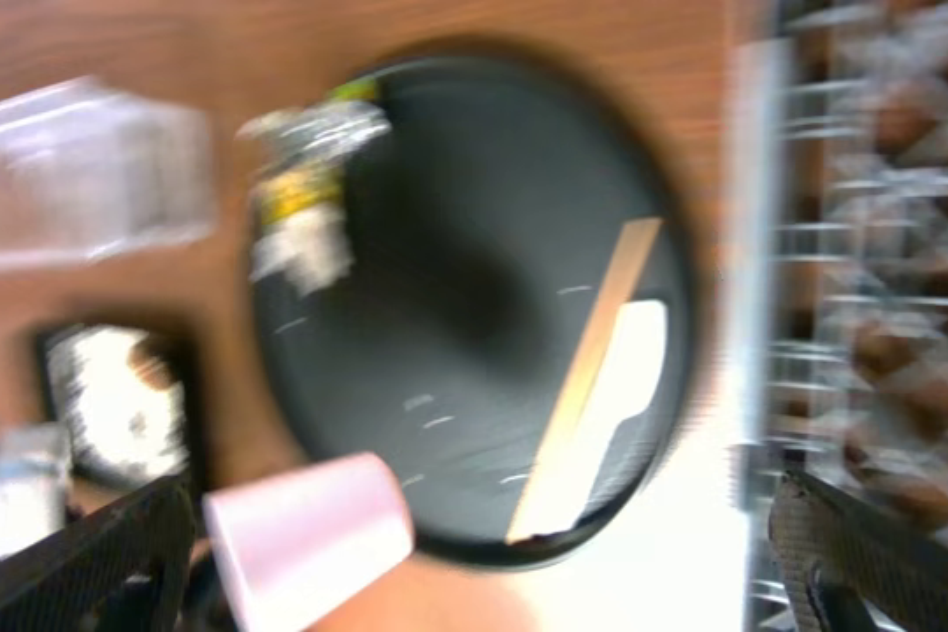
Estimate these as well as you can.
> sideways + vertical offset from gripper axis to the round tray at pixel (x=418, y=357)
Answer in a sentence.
It's 4.9 cm to the left and 13.7 cm down in the gripper's frame.
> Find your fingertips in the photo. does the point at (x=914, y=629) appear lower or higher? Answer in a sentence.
In the photo, the point at (x=914, y=629) appears lower than the fingertips.
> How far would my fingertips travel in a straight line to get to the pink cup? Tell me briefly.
Around 18.3 cm to the pink cup.
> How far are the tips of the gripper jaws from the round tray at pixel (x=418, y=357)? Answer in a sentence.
It's 33.8 cm.
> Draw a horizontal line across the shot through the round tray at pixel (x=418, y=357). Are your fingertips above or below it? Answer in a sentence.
The fingertips appear below the round tray at pixel (x=418, y=357) in the shot.
